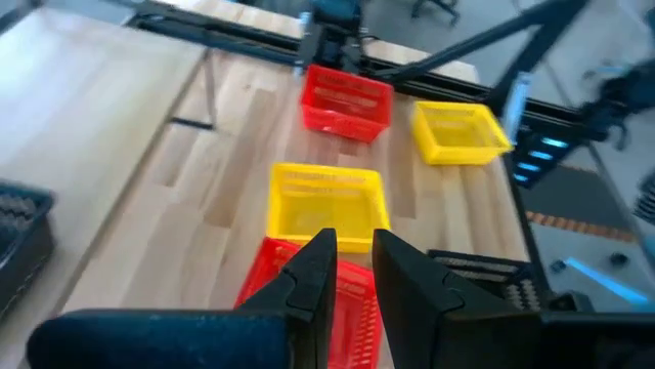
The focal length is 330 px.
Question: The black basket seen at <26, 204> sideways from the fingers: how far, in centimetres? Tell me briefly.
Answer: Roughly 20.8 cm left.

Question: How much approach distance remains between the fingertips and the black basket seen at <26, 204>, in centimetres? Tell me briefly.
Answer: 9.9 cm more.

